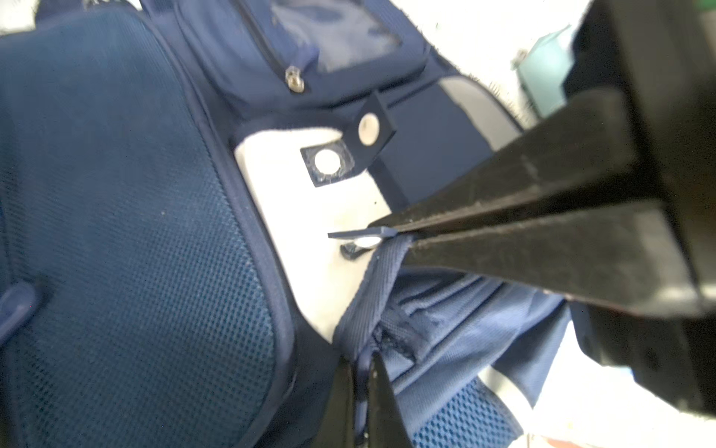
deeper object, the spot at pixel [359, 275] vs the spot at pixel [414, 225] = spot at pixel [359, 275]
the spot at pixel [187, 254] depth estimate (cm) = 9.4
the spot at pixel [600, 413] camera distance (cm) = 21.4
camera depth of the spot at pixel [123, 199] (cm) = 10.0
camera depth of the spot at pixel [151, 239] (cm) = 9.6
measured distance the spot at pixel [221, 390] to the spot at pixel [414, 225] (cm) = 8.2
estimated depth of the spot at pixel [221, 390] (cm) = 8.3
